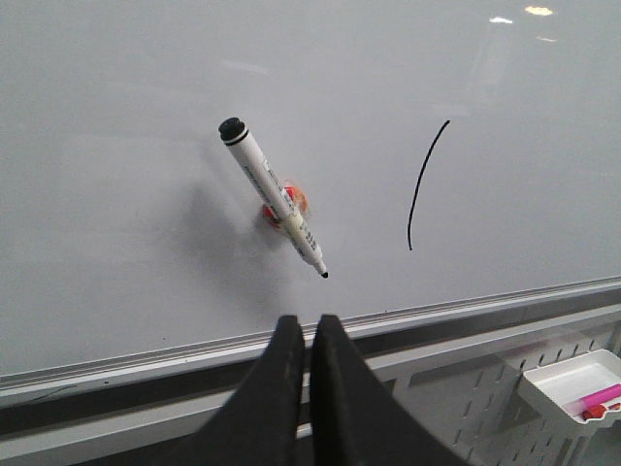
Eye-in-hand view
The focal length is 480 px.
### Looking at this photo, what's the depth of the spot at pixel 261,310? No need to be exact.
34 centimetres

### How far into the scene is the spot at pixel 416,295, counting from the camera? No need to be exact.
42 centimetres

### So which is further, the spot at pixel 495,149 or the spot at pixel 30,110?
The spot at pixel 495,149

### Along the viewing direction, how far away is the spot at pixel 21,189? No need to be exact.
23 centimetres

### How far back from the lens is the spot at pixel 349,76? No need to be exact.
30 centimetres

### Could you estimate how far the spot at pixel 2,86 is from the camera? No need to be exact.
21 centimetres

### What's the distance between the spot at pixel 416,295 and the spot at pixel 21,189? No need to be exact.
31 centimetres

